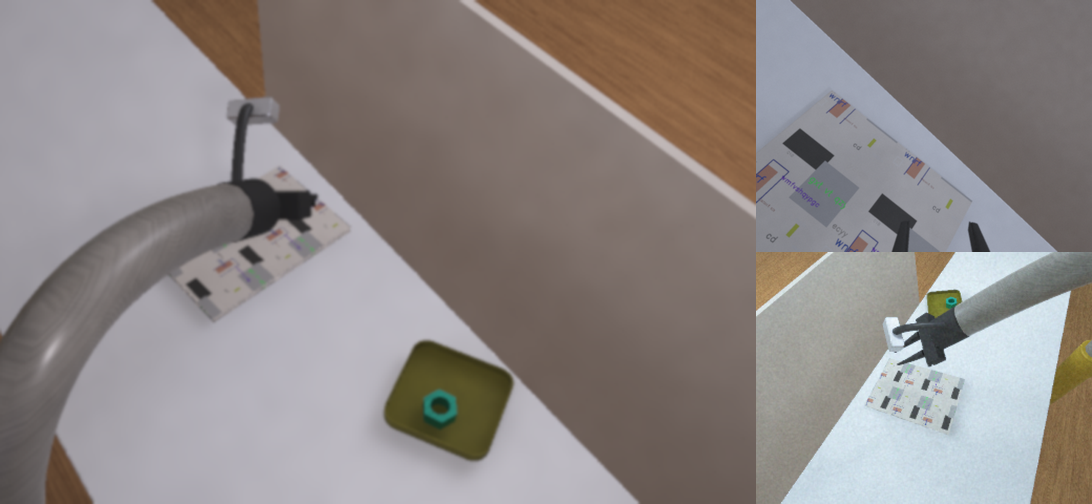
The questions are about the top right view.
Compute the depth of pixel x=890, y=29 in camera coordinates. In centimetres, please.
about 73.0 centimetres
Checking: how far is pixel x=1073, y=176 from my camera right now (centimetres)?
about 63.9 centimetres
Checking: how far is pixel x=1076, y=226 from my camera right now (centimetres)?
about 75.9 centimetres
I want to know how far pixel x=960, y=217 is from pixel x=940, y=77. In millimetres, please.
about 555 millimetres
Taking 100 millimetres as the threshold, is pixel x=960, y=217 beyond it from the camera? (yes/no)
yes
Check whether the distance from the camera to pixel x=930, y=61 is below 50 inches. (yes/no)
yes
